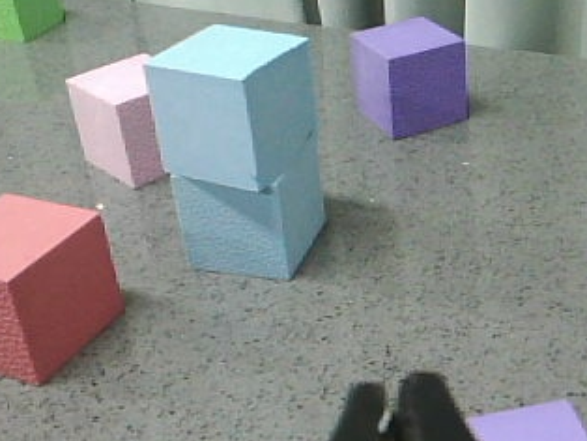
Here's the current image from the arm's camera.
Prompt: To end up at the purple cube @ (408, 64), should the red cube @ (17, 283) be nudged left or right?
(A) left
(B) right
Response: (B) right

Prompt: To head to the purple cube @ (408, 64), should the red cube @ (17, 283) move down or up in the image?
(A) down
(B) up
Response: (B) up

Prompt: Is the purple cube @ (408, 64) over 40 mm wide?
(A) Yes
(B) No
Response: (A) Yes

